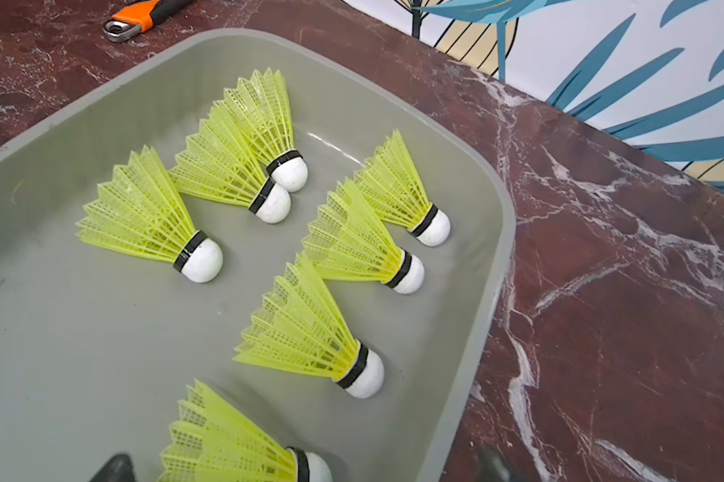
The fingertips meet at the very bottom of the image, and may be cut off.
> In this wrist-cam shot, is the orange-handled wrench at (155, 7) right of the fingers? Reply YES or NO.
NO.
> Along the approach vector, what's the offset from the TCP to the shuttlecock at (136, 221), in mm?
169
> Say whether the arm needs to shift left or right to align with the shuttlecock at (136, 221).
left
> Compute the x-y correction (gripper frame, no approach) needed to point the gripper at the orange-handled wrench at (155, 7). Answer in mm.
left: 142, up: 52
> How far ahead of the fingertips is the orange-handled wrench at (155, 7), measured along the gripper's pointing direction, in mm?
405
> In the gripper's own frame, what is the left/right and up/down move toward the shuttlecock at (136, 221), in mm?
left: 95, down: 34
